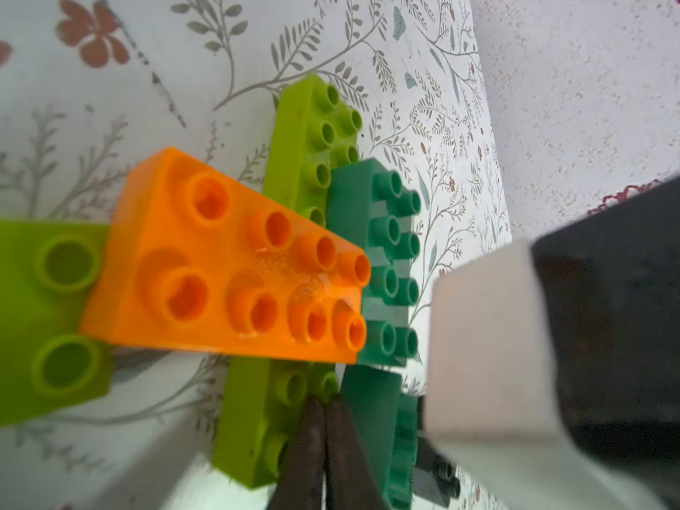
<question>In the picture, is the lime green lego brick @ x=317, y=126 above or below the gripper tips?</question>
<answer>above</answer>
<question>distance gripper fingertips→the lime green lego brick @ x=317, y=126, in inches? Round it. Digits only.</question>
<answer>3</answer>
